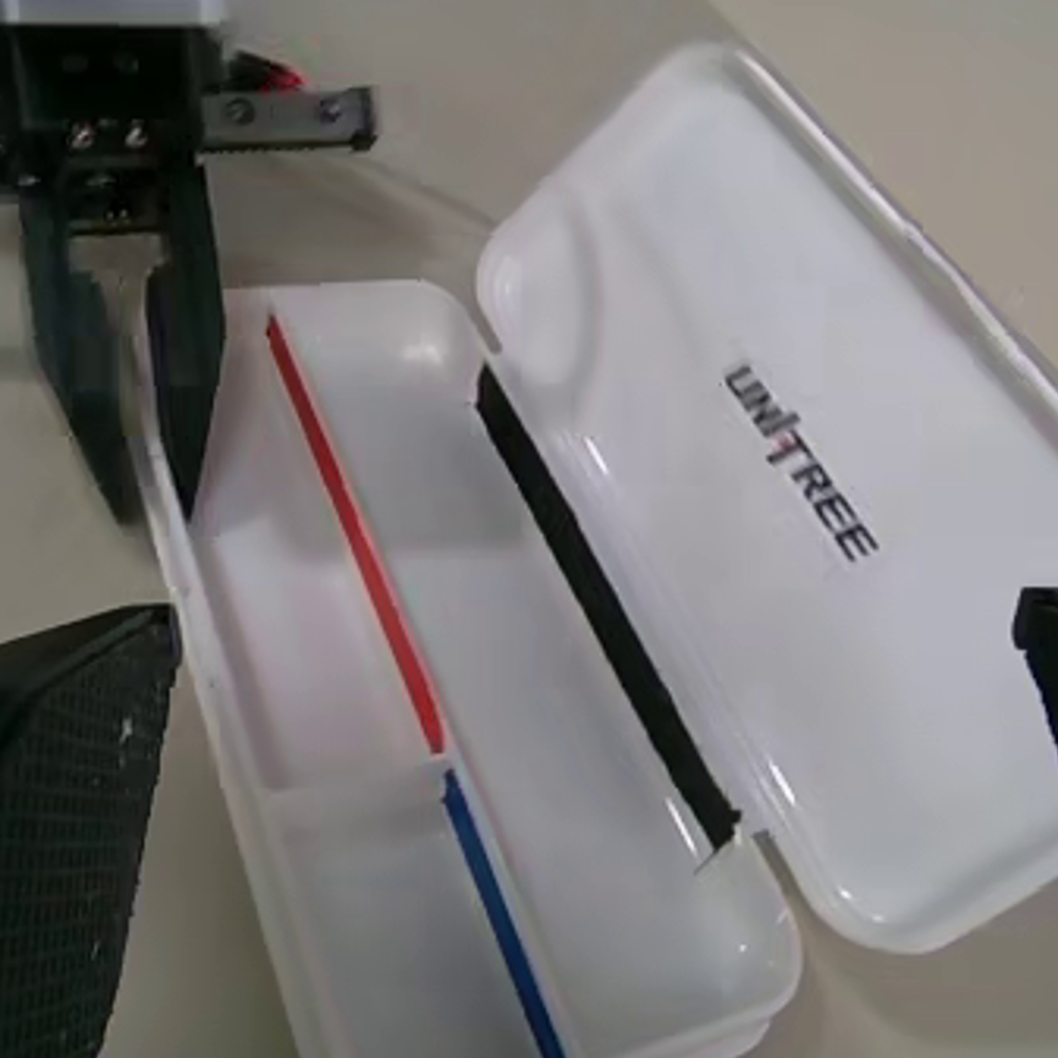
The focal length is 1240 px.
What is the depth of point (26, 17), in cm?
21.5
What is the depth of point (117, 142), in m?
0.253
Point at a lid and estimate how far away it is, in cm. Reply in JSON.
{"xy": [817, 472], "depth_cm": 25.4}
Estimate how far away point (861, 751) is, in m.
0.238
